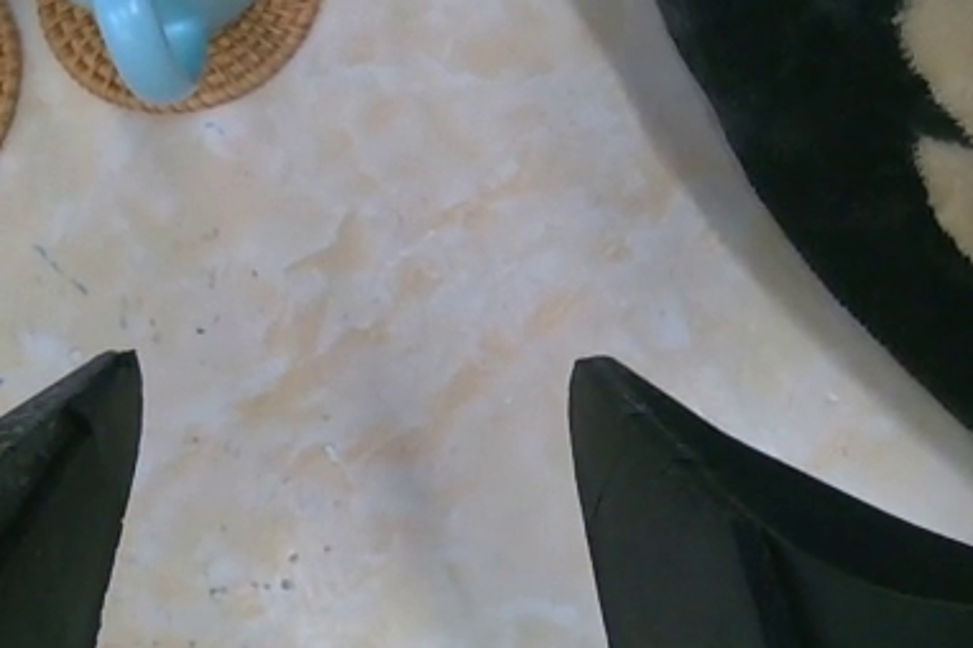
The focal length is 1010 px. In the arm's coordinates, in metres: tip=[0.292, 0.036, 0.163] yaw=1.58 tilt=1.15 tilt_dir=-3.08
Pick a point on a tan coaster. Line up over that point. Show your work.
Tan coaster: at (264, 39)
Going straight down, the gripper lands at: (425, 448)
Gap right in the image ≈ -0.049 m
Gap up in the image ≈ 0.127 m
Image right, in the arm's axes = (cos(yaw), sin(yaw)) = (cos(1.58), sin(1.58)) = (-0.009, 1.000)
Image up, in the arm's axes = (-sin(yaw), cos(yaw)) = (-1.000, -0.009)
Move = gap right × image right + gap up × image up = -0.049 × (-0.009, 1.000) + 0.127 × (-1.000, -0.009) = (-0.127, -0.050) m
Target = tip + move = (0.292, 0.036) + (-0.127, -0.050) = (0.165, -0.014) m
Length of the move = √((-0.127)² + (-0.050)²) = 0.136 m
Already lined up (within 0.02 m)? 0.136 ≥ 0.02, so no
